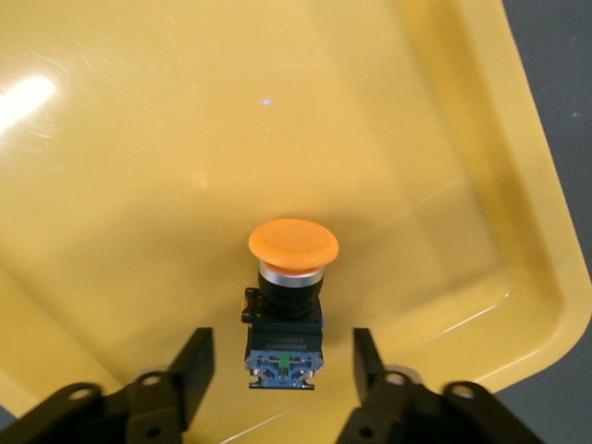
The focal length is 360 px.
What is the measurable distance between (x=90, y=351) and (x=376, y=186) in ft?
0.566

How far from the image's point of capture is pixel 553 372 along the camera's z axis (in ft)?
0.732

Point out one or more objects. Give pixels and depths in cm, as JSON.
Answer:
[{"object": "orange-capped button", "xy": [289, 296], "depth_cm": 15.2}]

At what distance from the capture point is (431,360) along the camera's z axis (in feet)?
0.659

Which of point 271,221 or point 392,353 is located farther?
point 392,353

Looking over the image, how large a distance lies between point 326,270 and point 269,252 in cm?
4.9

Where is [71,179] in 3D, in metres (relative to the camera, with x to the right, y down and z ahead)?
(-0.101, -0.019, 0.159)

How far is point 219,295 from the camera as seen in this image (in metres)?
0.185

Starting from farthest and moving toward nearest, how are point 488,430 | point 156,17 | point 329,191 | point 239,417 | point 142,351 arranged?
point 239,417
point 142,351
point 329,191
point 156,17
point 488,430

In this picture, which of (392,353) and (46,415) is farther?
(392,353)

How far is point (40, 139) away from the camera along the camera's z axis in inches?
5.96

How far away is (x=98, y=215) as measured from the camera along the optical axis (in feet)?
0.542

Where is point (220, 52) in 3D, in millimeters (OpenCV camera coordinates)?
(-32, -70, 145)

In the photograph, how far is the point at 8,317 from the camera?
6.55 inches

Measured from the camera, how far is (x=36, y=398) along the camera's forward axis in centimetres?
16.5

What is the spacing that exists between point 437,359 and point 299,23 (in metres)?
0.184

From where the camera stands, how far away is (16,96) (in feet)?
0.475

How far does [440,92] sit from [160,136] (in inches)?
4.86
